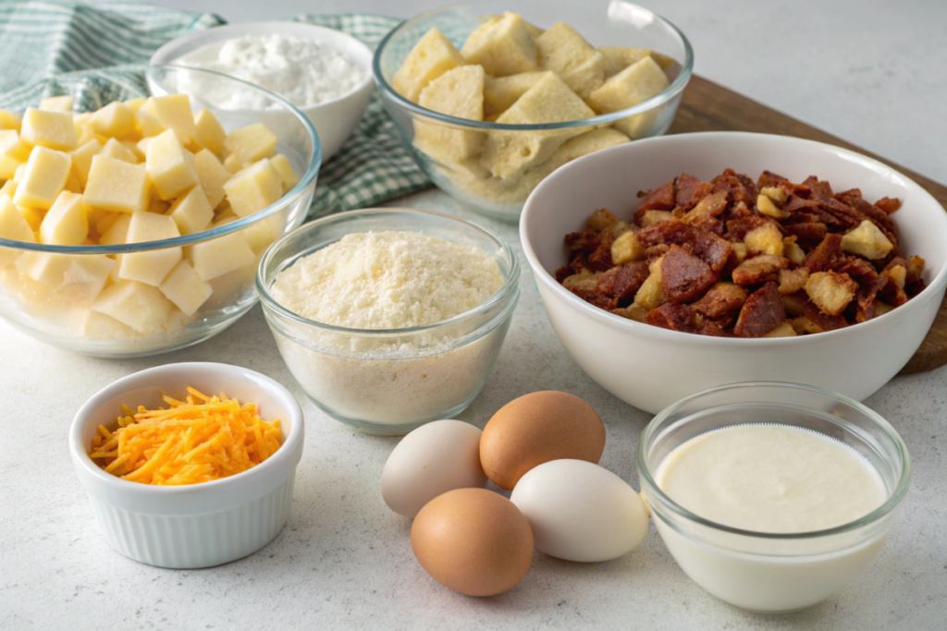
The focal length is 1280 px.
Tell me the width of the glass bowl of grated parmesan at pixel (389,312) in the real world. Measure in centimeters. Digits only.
11.7
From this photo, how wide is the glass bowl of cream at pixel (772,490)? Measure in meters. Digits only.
0.107
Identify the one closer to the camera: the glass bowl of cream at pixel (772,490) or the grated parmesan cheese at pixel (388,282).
glass bowl of cream
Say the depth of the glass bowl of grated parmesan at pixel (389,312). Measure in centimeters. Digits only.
59.0
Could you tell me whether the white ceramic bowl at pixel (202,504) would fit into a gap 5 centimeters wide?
No
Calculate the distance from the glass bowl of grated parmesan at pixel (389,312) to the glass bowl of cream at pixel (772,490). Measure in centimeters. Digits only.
18.9
